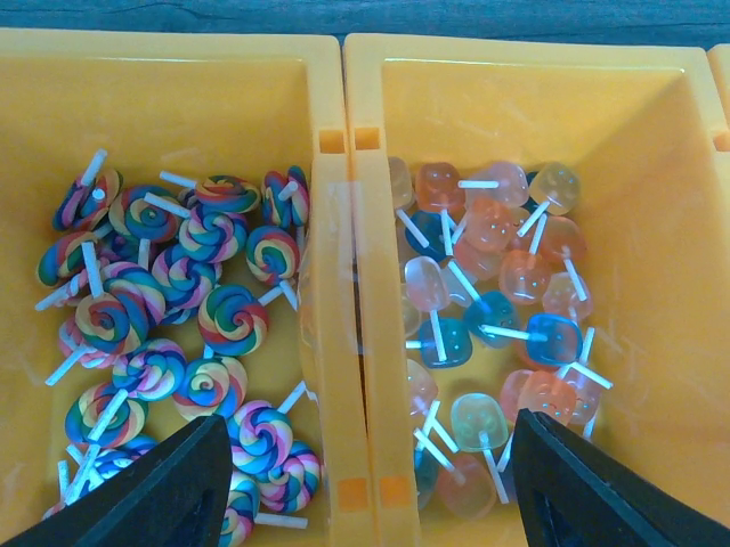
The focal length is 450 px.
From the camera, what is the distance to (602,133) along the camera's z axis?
0.599 ft

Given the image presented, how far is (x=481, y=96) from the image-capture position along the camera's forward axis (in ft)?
0.513

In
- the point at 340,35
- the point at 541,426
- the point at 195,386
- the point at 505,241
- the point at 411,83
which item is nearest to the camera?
the point at 541,426

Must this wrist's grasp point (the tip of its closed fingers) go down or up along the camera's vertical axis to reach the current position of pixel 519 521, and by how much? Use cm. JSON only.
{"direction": "down", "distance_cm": 6.4}

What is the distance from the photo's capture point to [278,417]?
0.174m

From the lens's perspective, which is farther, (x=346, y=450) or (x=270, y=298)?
(x=270, y=298)

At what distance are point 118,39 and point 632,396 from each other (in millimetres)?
223

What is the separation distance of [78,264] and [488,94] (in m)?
0.161

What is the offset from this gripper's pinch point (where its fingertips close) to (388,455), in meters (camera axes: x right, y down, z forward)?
(0.004, 0.009, 0.014)

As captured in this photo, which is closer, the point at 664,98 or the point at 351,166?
the point at 351,166

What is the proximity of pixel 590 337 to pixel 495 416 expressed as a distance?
0.058m

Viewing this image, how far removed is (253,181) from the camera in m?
0.198

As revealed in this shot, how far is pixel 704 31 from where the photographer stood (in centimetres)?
25.1

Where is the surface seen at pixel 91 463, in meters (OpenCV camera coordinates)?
(-0.101, 0.068, 0.161)

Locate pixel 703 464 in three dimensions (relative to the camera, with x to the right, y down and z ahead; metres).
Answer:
(0.114, 0.064, 0.151)

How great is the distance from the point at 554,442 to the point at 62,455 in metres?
0.177

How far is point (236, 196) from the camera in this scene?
18.3 centimetres

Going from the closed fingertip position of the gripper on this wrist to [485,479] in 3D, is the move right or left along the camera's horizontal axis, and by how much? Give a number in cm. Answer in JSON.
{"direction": "right", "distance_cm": 4.6}

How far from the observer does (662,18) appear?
0.817 ft

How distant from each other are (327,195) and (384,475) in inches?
2.92

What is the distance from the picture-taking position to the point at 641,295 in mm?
176

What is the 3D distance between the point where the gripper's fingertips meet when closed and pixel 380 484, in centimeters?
2.0

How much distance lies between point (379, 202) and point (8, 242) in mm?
131

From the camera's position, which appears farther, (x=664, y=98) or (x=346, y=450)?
(x=664, y=98)

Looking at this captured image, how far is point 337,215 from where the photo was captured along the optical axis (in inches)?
4.81

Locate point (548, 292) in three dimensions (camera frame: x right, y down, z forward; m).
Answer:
(0.079, 0.007, 0.198)

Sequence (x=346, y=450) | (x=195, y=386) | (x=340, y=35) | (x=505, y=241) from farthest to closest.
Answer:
1. (x=340, y=35)
2. (x=505, y=241)
3. (x=195, y=386)
4. (x=346, y=450)
